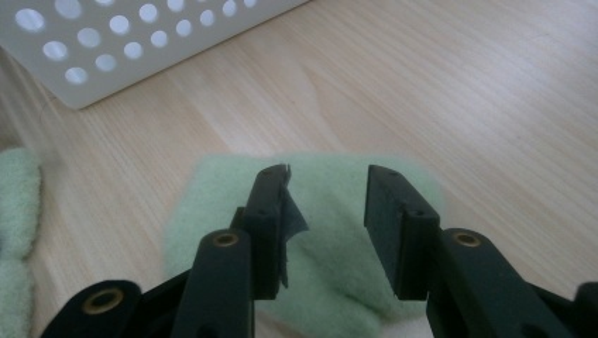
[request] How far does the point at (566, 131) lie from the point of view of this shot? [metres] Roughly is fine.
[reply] 0.17 metres.
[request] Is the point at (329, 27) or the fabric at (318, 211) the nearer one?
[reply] The fabric at (318, 211), it seems.
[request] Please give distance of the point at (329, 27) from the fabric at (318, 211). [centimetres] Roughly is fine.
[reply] 13 centimetres or so.
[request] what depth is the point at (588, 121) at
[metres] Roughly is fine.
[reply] About 0.18 metres.
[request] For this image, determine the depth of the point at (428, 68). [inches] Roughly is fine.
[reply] Somewhere near 8 inches.
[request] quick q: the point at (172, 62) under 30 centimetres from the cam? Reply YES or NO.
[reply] YES
